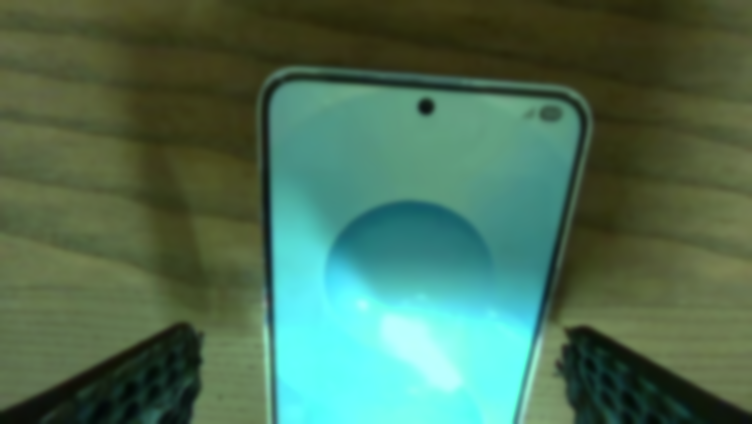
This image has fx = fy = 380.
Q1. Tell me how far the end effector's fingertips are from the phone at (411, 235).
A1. 1.2 inches

